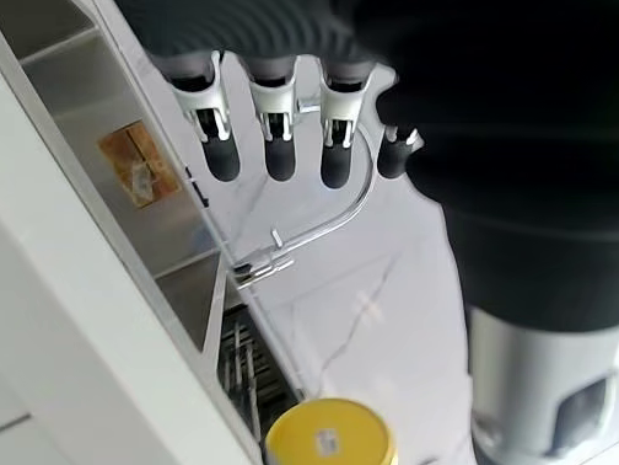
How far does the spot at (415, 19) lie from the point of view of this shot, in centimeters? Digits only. 5.7
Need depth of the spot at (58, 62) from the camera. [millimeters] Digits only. 579
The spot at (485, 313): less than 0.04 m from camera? no
